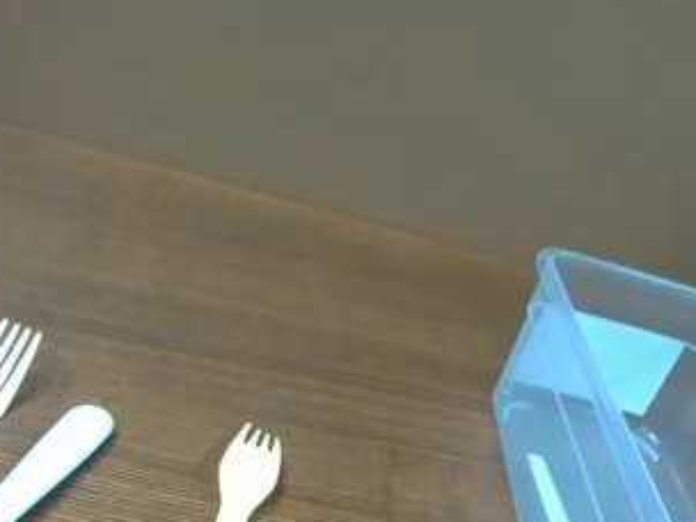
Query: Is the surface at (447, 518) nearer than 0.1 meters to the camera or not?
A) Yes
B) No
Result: B
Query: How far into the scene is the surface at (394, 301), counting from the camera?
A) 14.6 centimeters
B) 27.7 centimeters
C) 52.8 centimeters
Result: C
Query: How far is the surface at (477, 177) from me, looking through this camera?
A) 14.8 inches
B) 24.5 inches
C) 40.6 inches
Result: B
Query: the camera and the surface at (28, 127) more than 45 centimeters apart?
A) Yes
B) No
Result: A
